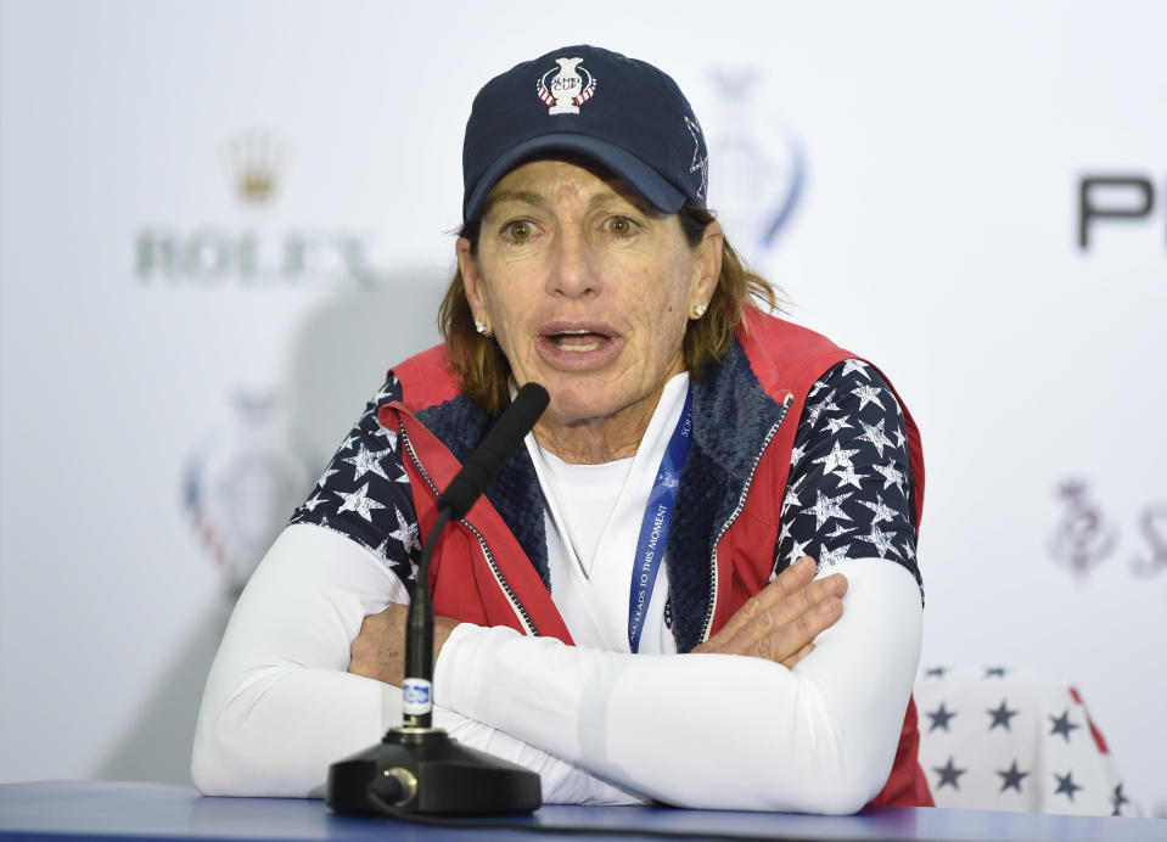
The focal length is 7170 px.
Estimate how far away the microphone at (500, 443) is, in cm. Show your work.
Edge pixels: (541, 386), (445, 518)
Physical size across the view ≈ 9.2 cm
Size in pixels = √((541 − 445)² + (518 − 386)²) = 163 px
Depth = focal length × physical size / size in pixels = 7170 × 9.2 / 163 = 404.7 cm
